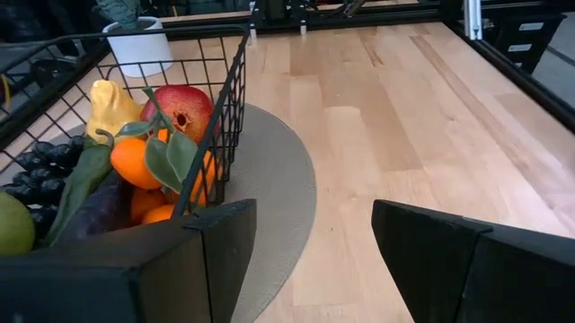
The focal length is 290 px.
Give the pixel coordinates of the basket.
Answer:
(225, 99)

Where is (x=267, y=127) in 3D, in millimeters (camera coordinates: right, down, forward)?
(-31, -50, 392)

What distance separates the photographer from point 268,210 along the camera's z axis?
0.909 ft

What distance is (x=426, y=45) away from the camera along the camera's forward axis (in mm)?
540

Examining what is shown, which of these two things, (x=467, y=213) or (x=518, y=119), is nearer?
(x=467, y=213)

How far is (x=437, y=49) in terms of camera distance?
1.713 ft

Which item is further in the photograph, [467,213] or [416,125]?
[416,125]

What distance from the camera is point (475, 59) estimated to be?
480 mm

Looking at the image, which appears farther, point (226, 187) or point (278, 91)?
point (278, 91)

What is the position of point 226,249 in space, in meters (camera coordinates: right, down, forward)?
(-0.016, 0.021, 0.071)

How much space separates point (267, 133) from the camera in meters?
0.383

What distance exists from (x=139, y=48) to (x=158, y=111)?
1.079ft

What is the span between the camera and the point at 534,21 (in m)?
0.576

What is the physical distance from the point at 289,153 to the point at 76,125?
1.077ft

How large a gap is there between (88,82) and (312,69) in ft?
1.313

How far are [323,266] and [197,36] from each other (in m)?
0.601

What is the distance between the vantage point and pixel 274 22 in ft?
2.074

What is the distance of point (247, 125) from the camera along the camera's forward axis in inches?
15.68
